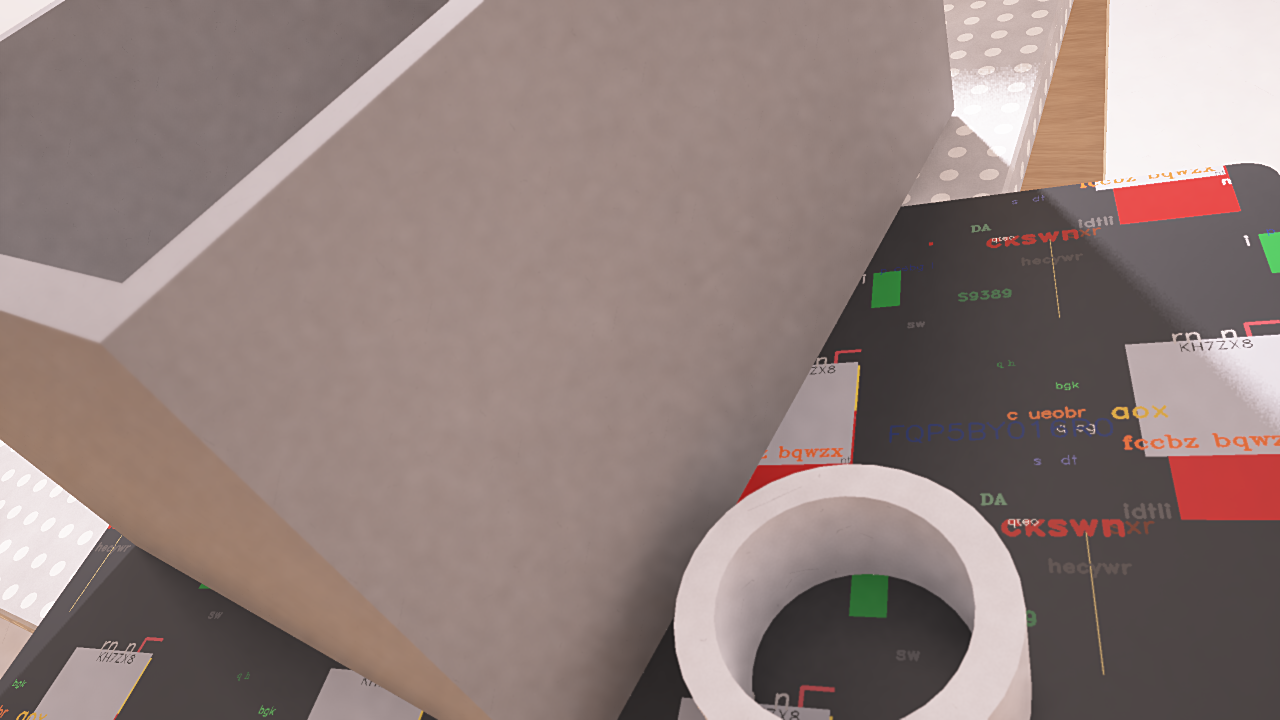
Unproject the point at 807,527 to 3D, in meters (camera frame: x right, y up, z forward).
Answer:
(0.056, -0.056, 0.301)

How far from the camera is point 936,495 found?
0.913 ft

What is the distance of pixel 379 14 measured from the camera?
52.1 cm

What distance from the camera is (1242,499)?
29.5 centimetres

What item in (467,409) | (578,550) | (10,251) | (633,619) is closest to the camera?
(467,409)

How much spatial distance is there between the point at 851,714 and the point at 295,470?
0.638ft

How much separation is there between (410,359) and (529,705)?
122 millimetres

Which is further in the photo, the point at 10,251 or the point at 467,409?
the point at 10,251

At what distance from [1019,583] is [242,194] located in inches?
8.68

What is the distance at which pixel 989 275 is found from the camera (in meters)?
0.402

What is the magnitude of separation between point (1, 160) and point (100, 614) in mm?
219

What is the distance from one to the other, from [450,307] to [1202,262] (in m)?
0.316

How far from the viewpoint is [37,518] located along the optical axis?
521 mm

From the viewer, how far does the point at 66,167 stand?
40.3 centimetres

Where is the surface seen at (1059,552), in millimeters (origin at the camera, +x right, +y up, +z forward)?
(142, -65, 303)

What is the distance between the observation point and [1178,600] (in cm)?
28.0

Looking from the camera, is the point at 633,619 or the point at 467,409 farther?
the point at 633,619

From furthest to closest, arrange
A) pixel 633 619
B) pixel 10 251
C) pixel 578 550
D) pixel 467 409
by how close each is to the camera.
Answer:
pixel 10 251, pixel 633 619, pixel 578 550, pixel 467 409

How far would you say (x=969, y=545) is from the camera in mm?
263

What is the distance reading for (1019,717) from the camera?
25.2cm

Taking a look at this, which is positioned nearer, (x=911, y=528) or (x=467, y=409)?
(x=467, y=409)

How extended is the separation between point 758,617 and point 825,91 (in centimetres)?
20.9

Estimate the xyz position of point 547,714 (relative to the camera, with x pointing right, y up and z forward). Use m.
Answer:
(-0.029, -0.111, 0.280)
